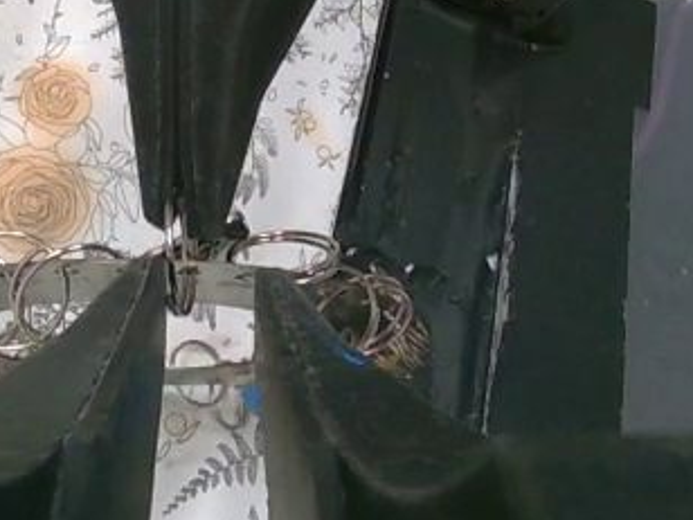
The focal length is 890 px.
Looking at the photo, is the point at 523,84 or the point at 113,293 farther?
the point at 523,84

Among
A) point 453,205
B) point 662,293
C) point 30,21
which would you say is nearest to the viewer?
point 30,21

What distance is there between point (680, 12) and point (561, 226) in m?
0.149

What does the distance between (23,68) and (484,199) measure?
0.619 ft

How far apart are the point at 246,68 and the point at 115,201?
0.581 feet

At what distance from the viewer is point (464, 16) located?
0.396 metres

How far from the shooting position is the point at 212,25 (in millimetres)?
130

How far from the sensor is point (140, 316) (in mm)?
114

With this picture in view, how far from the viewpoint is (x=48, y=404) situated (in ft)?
0.277

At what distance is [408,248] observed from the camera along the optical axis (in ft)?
1.141

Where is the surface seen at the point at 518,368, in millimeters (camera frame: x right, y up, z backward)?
(63, -40, -347)

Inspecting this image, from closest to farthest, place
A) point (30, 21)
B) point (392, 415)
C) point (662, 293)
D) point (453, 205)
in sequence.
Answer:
point (392, 415) → point (30, 21) → point (453, 205) → point (662, 293)

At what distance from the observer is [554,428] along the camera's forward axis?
1.130 ft

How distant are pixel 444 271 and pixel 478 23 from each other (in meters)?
0.121

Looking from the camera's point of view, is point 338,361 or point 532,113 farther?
point 532,113

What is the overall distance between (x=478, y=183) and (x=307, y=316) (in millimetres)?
262

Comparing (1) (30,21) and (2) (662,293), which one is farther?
(2) (662,293)

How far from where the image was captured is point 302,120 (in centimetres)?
34.7

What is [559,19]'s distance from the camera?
16.06 inches

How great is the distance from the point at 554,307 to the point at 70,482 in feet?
1.030

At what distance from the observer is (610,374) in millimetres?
361

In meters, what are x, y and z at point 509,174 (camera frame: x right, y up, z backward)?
(0.066, 0.036, -0.375)

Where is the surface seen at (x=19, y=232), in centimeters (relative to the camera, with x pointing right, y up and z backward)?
(-11.2, 0.9, -29.1)
